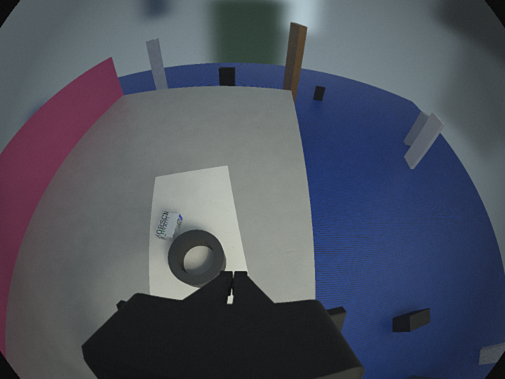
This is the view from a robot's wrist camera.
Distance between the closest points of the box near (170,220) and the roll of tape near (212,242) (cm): 1.9
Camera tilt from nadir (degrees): 36
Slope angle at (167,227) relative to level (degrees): 0
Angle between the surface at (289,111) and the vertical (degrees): 90
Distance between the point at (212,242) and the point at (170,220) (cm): 12.3
